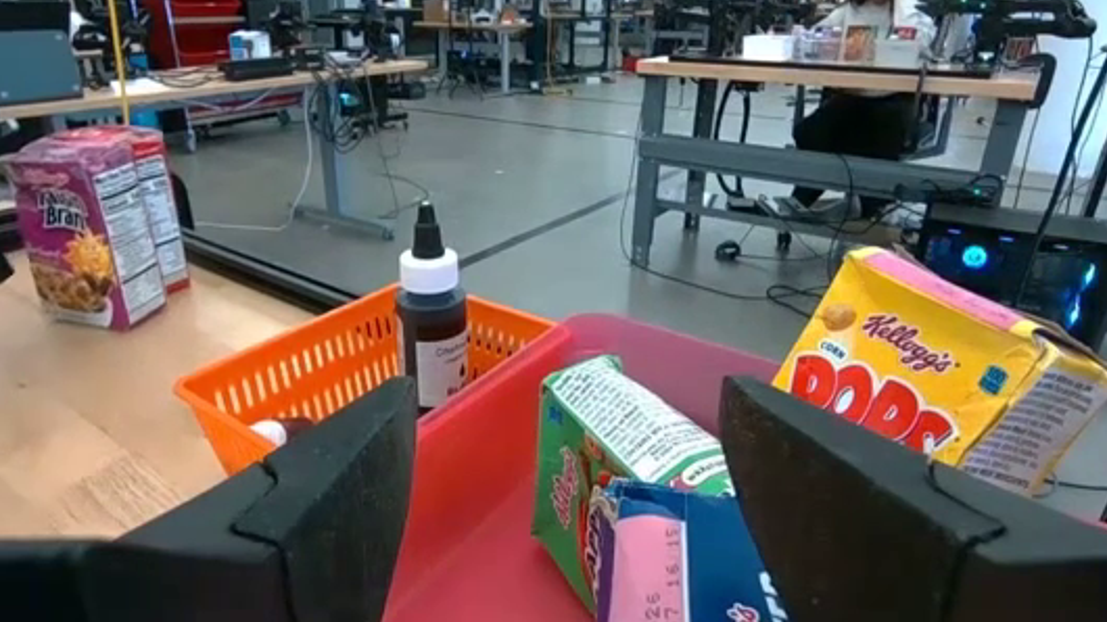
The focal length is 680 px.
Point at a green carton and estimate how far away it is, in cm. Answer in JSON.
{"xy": [615, 433], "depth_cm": 21.9}
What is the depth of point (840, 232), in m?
2.536
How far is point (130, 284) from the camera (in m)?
0.467
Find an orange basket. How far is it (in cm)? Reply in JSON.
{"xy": [299, 376], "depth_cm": 33.6}
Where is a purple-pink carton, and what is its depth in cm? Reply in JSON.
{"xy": [76, 180], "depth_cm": 42.8}
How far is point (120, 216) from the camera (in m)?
0.457
